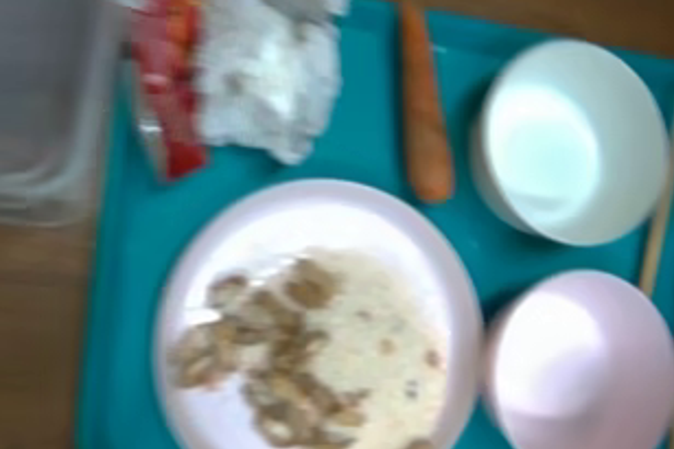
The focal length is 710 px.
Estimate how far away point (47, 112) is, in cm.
38.4
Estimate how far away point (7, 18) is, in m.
0.382
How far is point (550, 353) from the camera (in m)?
0.435
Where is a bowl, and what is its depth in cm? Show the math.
Location: (572, 147)
Opposite edges: (542, 236), (604, 51)
Span in the image = sqrt((604 - 542)^2 + (236 - 51)^2) = 195 px
Actual span: about 11.5 cm
Depth = focal length * actual span / span in the image = 710 * 11.5 / 195 = 41.9 cm
